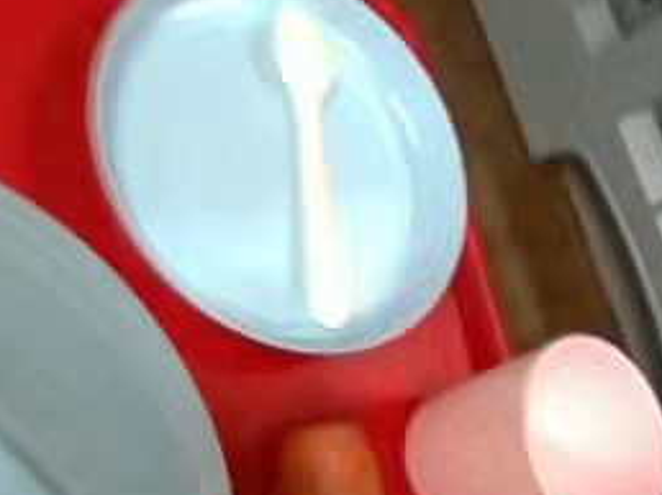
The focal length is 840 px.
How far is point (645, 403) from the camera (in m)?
0.32
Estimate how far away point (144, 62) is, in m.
0.35
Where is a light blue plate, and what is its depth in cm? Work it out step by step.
Location: (193, 116)
Edges: (126, 1), (431, 306)
Size in the image = √((431 - 126)² + (306 - 1)²) = 431 px
Actual size ≈ 18.5 cm
Distance from the camera = focal length · actual size / size in the image = 840 · 18.5 / 431 = 36.1 cm
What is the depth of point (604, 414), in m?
0.32
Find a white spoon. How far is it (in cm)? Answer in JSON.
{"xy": [306, 60], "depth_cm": 39.3}
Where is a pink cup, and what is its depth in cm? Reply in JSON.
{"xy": [540, 452], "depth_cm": 28.7}
